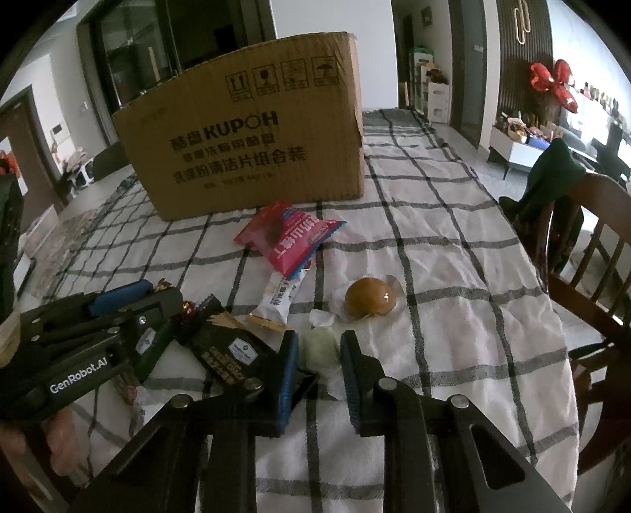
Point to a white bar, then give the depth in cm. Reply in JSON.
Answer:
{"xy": [278, 300], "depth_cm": 14.3}

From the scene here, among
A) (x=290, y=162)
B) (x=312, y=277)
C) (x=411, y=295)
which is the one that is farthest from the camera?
(x=290, y=162)

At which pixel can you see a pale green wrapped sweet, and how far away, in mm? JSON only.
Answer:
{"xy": [320, 349], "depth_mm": 118}

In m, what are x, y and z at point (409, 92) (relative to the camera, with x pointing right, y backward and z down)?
(1.345, -2.720, -2.678)

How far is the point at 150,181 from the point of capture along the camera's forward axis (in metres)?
0.198

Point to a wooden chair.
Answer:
(584, 237)

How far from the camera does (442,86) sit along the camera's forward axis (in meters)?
2.172

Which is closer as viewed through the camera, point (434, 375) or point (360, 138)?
point (434, 375)

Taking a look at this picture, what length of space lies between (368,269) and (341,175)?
0.288ft

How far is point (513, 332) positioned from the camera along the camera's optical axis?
111mm

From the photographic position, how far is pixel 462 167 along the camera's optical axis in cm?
24.1

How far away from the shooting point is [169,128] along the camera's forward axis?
0.507ft

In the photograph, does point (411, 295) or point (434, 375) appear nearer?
point (434, 375)

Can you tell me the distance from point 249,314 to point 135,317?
2.73 inches

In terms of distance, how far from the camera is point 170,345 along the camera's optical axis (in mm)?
140

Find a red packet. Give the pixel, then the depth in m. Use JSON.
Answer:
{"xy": [288, 241], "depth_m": 0.161}

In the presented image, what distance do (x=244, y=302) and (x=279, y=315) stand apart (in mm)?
34

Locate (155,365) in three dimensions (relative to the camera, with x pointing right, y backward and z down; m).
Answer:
(-0.112, -0.131, 0.064)

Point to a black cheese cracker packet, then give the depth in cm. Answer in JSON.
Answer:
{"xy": [233, 351], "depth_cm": 12.5}

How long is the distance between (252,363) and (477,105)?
3067mm

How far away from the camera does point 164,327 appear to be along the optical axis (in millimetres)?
140

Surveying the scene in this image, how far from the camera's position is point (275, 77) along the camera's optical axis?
0.422 feet
